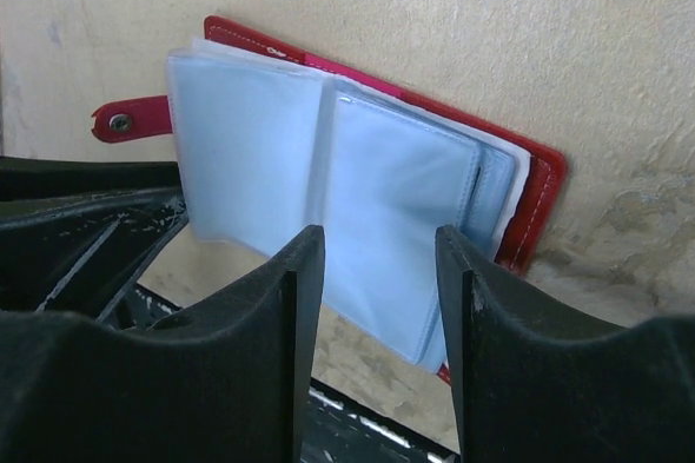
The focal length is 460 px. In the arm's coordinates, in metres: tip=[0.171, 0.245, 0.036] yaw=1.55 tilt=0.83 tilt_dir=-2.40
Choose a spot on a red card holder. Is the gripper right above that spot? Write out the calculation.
Red card holder: pixel (146, 114)
Where the gripper would land: (405, 221)
Offset right in the picture ≈ -0.121 m
Offset up in the picture ≈ 0.028 m
Picture right, in the arm's axes = (cos(yaw), sin(yaw)) = (cos(1.55), sin(1.55)) = (0.021, 1.000)
Picture up, in the arm's axes = (-sin(yaw), cos(yaw)) = (-1.000, 0.021)
Move = offset right * picture right + offset up * picture up = -0.121 * (0.021, 1.000) + 0.028 * (-1.000, 0.021) = (-0.031, -0.120) m
Goal = tip + move = (0.171, 0.245) + (-0.031, -0.120) = (0.140, 0.125) m
Distance to move = sqrt((-0.031)^2 + (-0.120)^2) = 0.124 m
Lined up (within 0.02 m)? 0.124 >= 0.02, so no
